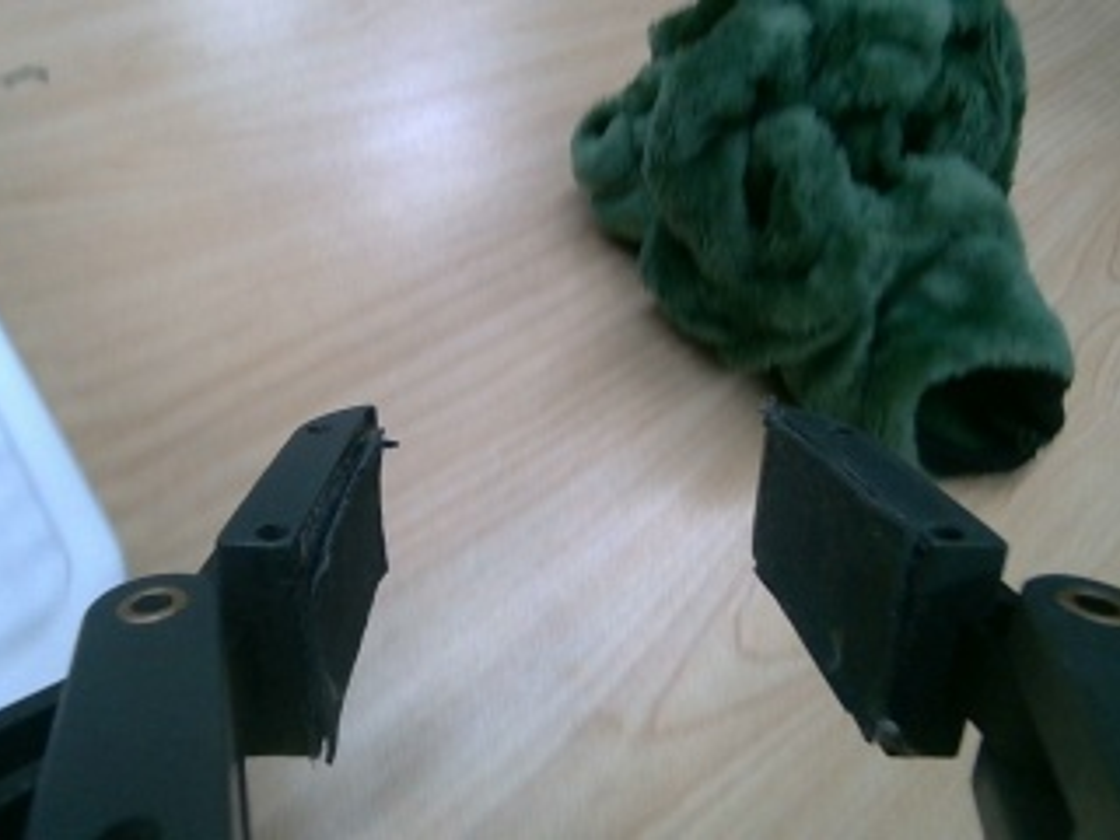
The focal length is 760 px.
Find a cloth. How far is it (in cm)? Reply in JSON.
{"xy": [831, 194], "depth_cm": 16.0}
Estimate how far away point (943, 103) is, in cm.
18.2
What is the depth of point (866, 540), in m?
0.08
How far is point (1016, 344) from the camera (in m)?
0.16
